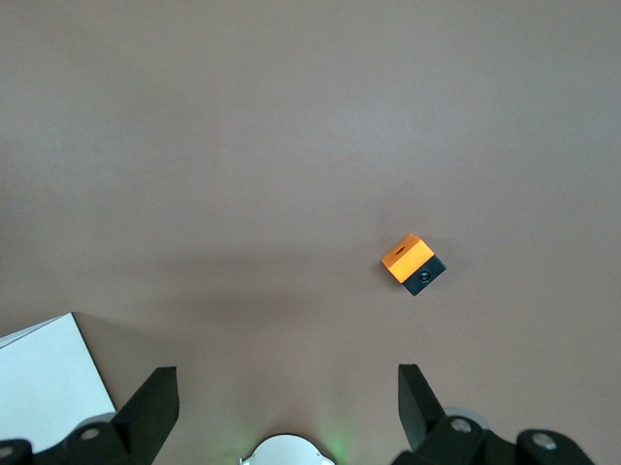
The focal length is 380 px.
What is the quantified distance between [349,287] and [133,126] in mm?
474

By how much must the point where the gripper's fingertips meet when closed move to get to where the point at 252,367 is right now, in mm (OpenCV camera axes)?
(-102, 192, 542)

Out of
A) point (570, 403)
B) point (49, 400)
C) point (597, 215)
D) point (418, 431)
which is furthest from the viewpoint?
point (570, 403)

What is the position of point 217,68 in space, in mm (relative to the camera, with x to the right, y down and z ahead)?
(-160, -281, 631)

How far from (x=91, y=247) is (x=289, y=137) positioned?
0.41 m

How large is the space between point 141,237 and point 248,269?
7.98 inches

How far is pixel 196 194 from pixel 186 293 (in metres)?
0.18

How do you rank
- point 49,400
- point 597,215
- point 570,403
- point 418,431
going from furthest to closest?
point 570,403, point 597,215, point 49,400, point 418,431

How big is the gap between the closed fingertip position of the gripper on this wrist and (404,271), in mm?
464

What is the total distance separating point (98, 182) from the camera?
663mm

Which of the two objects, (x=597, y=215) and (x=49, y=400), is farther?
(x=597, y=215)

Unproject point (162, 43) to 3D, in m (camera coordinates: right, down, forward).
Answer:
(-0.253, -0.322, 0.627)

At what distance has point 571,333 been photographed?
26.88 inches

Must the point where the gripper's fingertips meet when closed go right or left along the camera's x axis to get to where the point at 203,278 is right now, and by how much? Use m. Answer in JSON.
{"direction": "left", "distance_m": 0.188}

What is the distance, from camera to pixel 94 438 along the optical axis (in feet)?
0.33

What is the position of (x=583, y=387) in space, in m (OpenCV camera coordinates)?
(0.508, 0.287, 0.697)

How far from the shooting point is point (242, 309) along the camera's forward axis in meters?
0.69

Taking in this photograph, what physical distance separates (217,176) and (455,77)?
438mm

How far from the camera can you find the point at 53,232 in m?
0.68

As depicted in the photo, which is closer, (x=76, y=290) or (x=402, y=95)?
(x=402, y=95)

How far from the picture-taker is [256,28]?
24.44 inches

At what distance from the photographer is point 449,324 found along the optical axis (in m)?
0.69

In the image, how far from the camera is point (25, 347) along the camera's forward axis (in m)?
0.57

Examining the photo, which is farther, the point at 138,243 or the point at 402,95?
the point at 138,243

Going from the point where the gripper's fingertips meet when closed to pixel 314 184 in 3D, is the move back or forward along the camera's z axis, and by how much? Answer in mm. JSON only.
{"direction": "forward", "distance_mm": 492}

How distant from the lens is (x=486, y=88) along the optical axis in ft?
2.05

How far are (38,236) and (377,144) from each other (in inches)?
24.93
